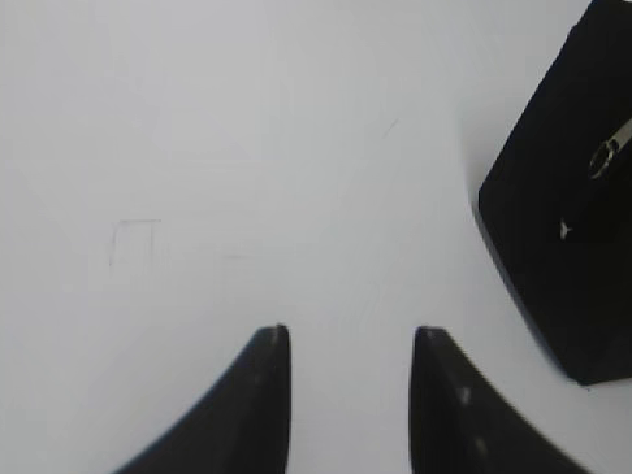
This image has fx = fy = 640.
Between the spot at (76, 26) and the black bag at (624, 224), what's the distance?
466 mm
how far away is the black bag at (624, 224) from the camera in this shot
299 mm
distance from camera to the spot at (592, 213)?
315 mm
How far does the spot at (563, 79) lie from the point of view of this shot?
322 mm
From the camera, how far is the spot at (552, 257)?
349 mm
